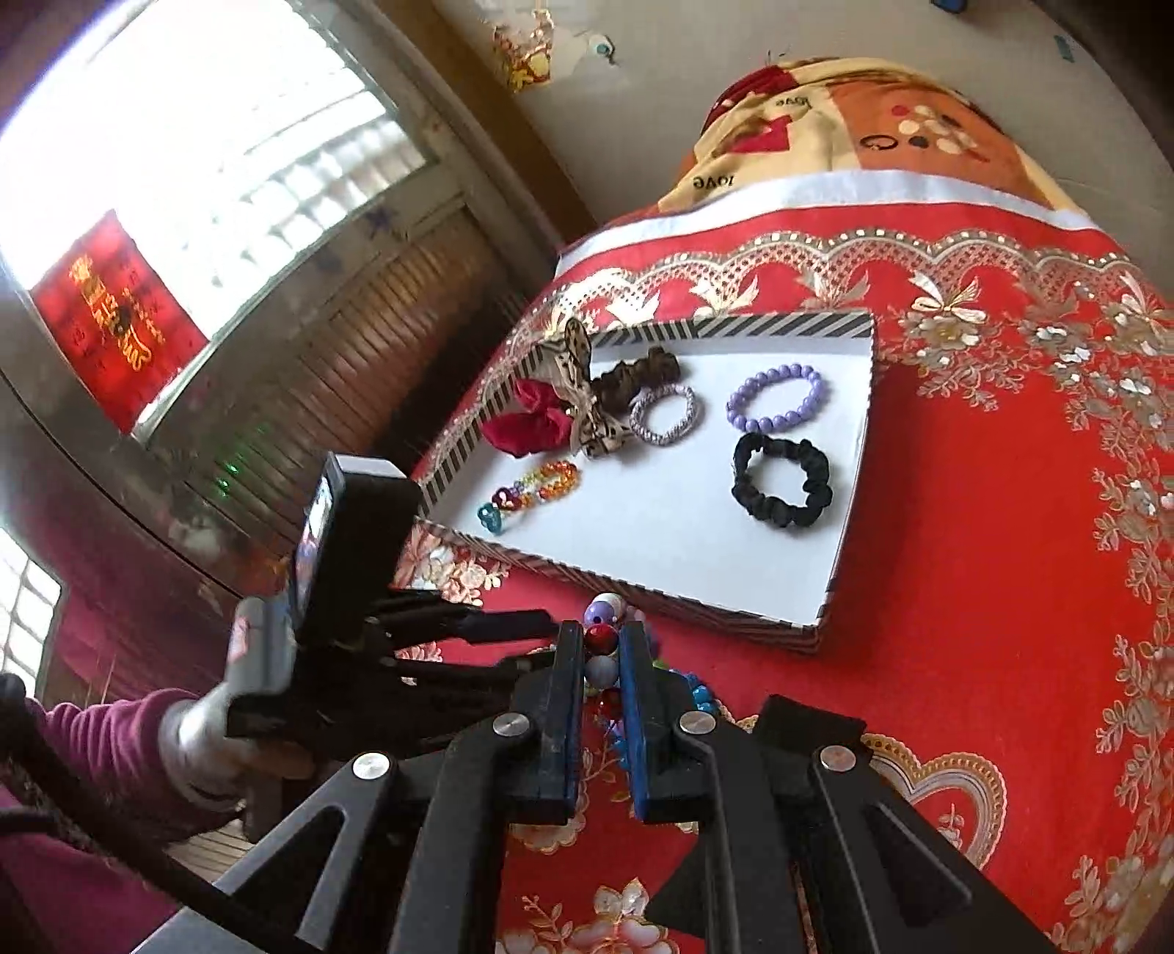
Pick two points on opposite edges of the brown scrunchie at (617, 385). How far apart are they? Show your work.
Physical size ≈ 7.3 cm
Opposite edges: (599, 403), (674, 355)
Size in the image = √((674 - 599)² + (403 - 355)²) = 89 px
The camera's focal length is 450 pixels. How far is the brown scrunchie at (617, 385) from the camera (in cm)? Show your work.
Depth = focal length · physical size / size in the image = 450 · 7.3 / 89 = 36.9 cm
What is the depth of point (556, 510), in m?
0.333
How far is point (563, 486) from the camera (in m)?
0.339
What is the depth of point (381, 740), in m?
0.138
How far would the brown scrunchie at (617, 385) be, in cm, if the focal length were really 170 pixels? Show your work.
Depth = focal length · physical size / size in the image = 170 · 7.3 / 89 = 13.9 cm
